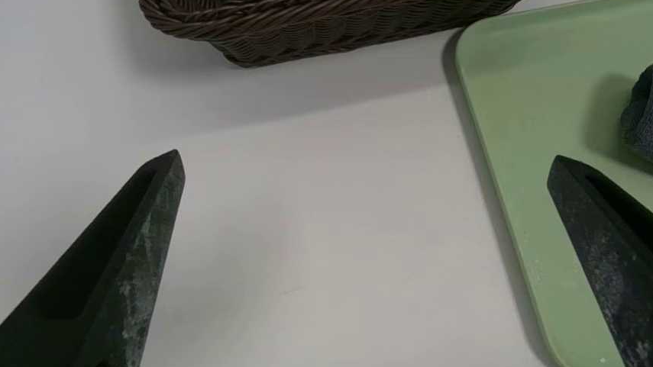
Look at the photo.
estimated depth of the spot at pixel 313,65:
389 mm
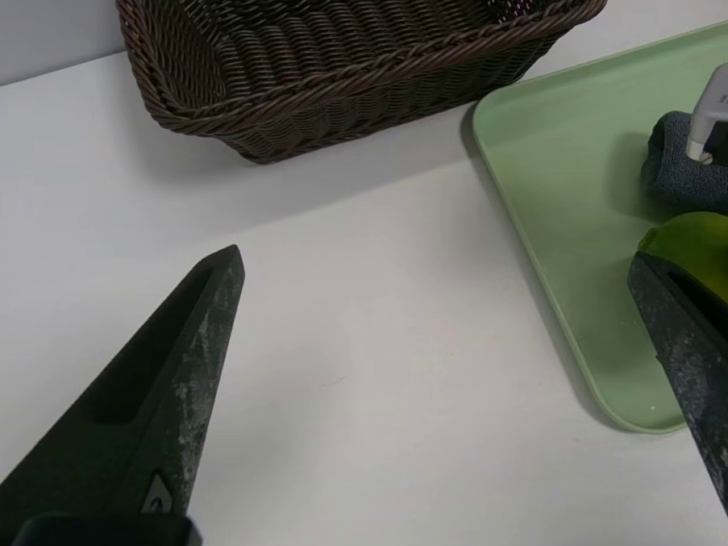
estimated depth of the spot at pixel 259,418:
333 mm
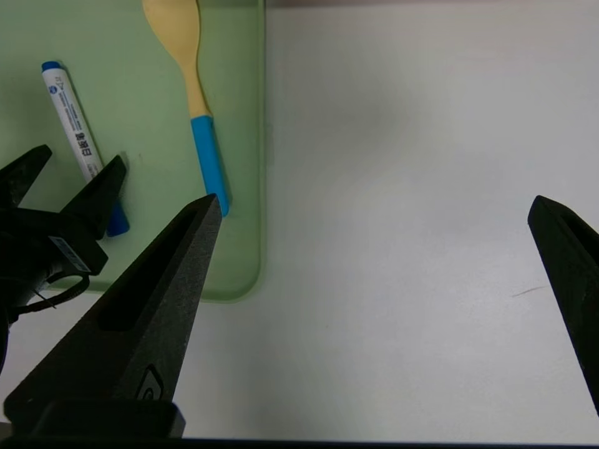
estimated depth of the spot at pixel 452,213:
289 mm
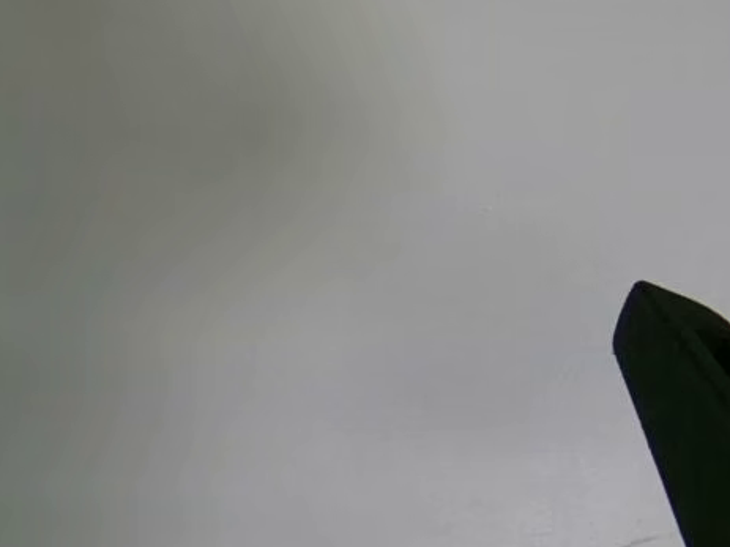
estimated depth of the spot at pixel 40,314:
303 mm
